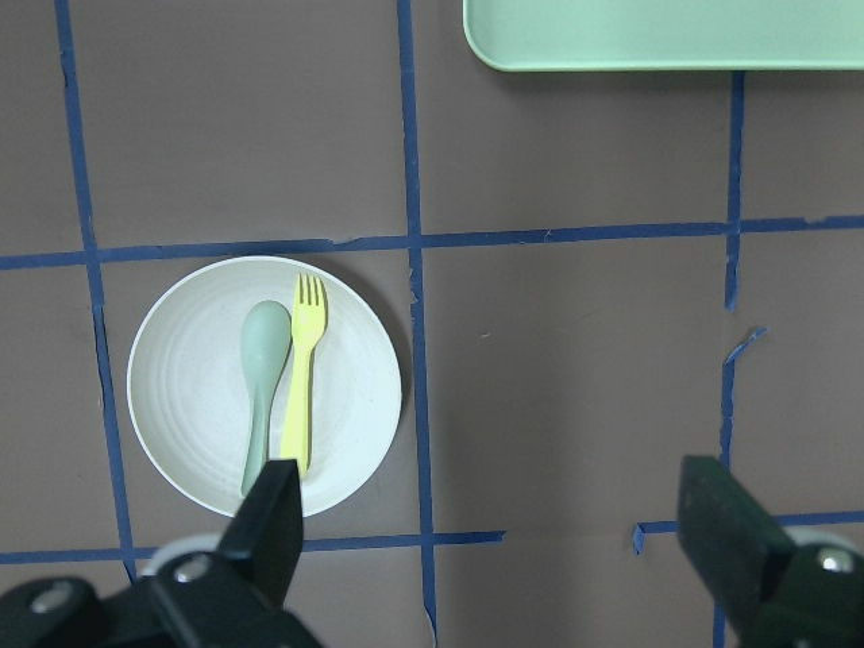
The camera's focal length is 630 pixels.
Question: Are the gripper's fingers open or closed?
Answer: The gripper's fingers are open, with a wide gap between them.

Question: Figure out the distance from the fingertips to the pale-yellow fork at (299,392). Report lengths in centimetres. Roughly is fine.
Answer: 33

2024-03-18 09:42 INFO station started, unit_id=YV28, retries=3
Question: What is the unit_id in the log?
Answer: YV28

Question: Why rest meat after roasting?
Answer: Resting lets the juices redistribute, so less is lost when the meat is cut.

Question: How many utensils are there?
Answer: Two utensils.

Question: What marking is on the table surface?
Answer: Strips of blue tape form a rough grid on it.

